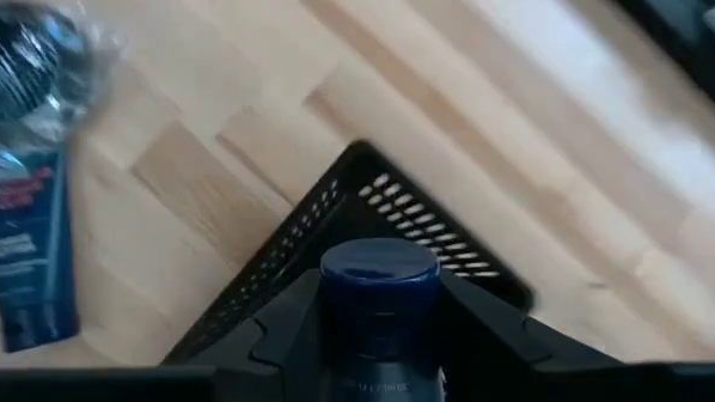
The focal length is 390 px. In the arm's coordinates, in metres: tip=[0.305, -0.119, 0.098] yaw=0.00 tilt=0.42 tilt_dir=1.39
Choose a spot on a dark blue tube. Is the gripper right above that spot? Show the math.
Dark blue tube: at (378, 317)
Where the gripper would land: (382, 282)
Offset right in the picture ≈ -0.005 m
Offset up in the picture ≈ -0.005 m
Picture right, in the arm's axes = (cos(yaw), sin(yaw)) = (cos(0.00), sin(0.00)) = (1.000, 0.000)
Picture up, in the arm's axes = (-sin(yaw), cos(yaw)) = (0.000, 1.000)
Move = offset right * picture right + offset up * picture up = -0.005 * (1.000, 0.000) + (-0.005) * (0.000, 1.000) = (-0.005, -0.005) m
New position = tip + move = (0.305, -0.119) + (-0.005, -0.005) = (0.300, -0.124) m
Distance to move = sqrt((-0.005)^2 + (-0.005)^2) = 0.007 m
Lined up (within 0.02 m)? 0.007 < 0.02, so yes
